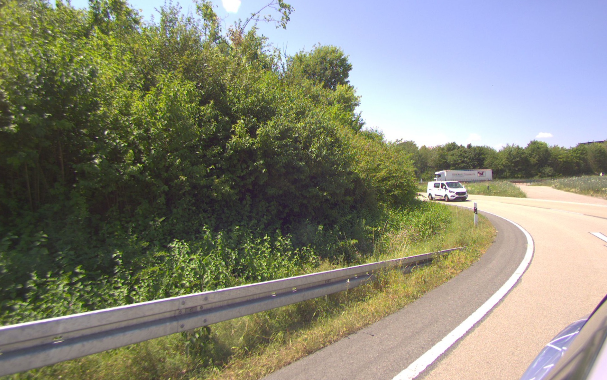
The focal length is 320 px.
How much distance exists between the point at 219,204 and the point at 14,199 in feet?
11.6

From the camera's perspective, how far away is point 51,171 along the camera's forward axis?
261 inches

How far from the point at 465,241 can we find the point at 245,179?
6.39 meters

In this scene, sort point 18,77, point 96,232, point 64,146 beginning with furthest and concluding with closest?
point 64,146 → point 96,232 → point 18,77

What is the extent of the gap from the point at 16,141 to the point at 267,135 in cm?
443

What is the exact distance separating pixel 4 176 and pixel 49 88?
210 centimetres

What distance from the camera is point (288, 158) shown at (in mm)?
7692

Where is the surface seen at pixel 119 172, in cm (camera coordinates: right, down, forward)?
(-327, -30, 564)

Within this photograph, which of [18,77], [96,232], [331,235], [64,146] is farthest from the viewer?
[331,235]

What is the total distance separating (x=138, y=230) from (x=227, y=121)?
12.3 feet

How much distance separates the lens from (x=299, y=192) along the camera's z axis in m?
8.59

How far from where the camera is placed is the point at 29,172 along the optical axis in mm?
6309

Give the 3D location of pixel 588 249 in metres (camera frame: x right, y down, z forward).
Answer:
(6.90, 1.37, 7.81)

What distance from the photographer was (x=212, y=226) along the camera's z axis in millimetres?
6868

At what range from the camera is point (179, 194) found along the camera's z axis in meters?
7.63

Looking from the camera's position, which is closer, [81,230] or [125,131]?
[81,230]

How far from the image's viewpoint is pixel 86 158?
5.83 metres

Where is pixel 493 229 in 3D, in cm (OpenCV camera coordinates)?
(699, 138, 1182)

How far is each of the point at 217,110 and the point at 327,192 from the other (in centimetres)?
363

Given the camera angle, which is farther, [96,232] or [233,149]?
[233,149]

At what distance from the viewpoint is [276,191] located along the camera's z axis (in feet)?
25.4

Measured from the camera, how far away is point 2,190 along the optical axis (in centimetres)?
519

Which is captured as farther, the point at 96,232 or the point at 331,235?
the point at 331,235
